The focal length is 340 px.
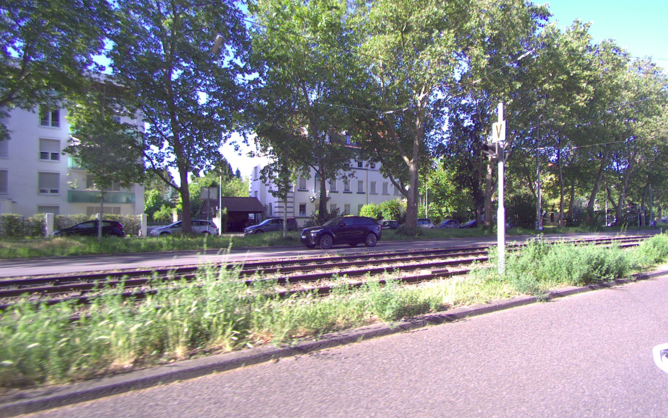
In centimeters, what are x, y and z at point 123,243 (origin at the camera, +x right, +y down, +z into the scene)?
(-987, 155, 1627)

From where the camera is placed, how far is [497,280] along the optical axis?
22.1ft

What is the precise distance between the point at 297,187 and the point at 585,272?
38.2 m

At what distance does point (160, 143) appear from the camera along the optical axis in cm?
2249

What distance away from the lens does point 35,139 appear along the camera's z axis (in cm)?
3078

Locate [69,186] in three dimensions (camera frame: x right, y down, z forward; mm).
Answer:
(-23312, -1926, 30578)

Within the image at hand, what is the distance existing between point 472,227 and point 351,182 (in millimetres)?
19446

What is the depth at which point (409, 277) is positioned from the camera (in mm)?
8257

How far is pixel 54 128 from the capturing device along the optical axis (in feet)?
103

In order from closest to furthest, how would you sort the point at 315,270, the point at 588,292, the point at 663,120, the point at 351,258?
the point at 588,292 < the point at 315,270 < the point at 351,258 < the point at 663,120

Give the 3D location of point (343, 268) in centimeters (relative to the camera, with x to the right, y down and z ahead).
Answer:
(26, 150, 896)

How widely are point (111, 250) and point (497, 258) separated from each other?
15.7 metres

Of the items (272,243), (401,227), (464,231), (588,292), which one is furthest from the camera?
(464,231)

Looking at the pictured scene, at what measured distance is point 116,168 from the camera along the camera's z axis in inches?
615

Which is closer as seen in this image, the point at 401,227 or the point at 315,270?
the point at 315,270

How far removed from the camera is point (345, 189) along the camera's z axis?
157 feet

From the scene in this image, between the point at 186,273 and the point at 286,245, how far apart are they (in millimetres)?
10879

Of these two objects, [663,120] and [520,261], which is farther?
[663,120]

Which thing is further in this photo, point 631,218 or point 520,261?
point 631,218

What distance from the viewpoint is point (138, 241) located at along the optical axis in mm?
17691

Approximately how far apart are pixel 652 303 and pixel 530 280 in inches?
73.8

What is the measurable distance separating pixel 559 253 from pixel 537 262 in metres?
0.67

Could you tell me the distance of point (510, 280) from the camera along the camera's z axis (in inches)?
244
